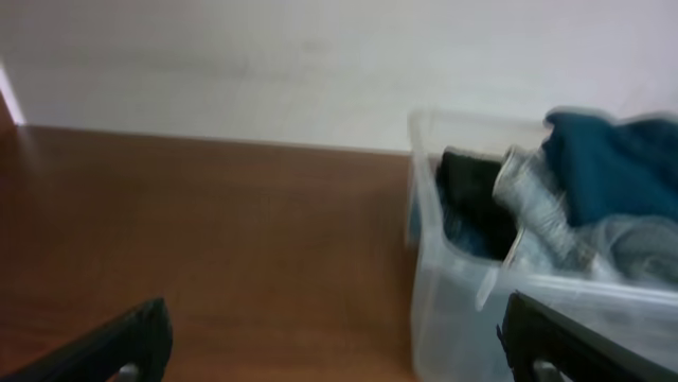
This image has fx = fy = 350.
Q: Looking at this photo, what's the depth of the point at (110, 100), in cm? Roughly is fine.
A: The depth is 57 centimeters.
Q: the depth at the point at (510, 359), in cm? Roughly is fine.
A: About 9 centimeters from the camera.
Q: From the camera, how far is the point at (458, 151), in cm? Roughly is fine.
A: Around 41 centimeters.
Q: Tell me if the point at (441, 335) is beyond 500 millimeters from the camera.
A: No.
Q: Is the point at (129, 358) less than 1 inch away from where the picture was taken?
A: No.
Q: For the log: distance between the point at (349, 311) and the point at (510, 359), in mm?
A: They're about 235 millimeters apart.
